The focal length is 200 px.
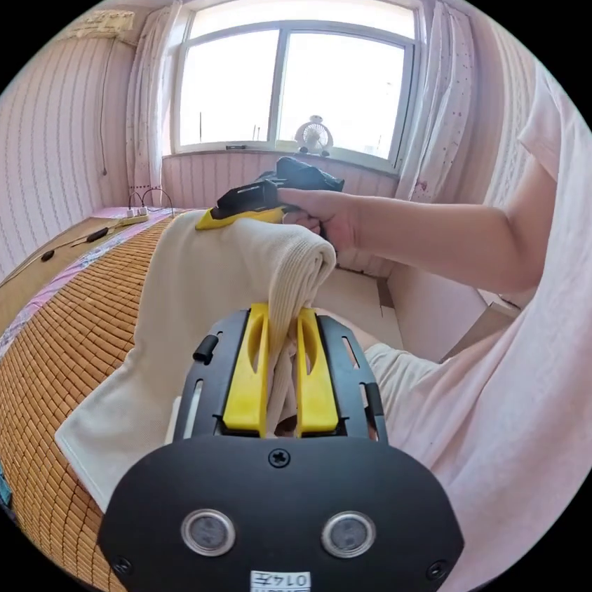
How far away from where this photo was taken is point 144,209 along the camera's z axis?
3.434 ft

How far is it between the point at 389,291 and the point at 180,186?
7.950 feet

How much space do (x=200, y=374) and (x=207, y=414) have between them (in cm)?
1.8

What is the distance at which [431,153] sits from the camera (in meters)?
1.03

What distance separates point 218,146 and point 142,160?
83.8 centimetres

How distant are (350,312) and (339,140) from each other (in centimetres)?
147.5

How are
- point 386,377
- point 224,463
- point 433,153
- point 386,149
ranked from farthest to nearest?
point 386,149
point 433,153
point 386,377
point 224,463

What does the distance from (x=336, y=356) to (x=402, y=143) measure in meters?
1.99

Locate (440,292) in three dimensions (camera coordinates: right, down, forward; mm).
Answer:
(895, -32, 1039)

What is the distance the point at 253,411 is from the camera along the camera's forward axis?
0.200 feet

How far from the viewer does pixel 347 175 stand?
4.753 ft

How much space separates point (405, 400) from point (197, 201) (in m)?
2.27

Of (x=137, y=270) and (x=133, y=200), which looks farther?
(x=133, y=200)

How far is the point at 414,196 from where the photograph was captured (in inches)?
51.46

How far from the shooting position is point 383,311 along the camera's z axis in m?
1.59

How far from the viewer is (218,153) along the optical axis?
1.47 metres

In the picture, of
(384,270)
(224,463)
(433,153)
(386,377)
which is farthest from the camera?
(384,270)

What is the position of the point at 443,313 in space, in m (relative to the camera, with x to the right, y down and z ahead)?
(0.860, 0.091, 0.960)

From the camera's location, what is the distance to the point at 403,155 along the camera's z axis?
131.2cm

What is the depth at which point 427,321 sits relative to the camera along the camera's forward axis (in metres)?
1.10

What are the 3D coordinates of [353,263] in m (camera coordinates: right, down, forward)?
(0.588, -0.336, 1.968)

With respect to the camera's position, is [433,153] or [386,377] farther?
[433,153]

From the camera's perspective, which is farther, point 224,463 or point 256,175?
point 256,175
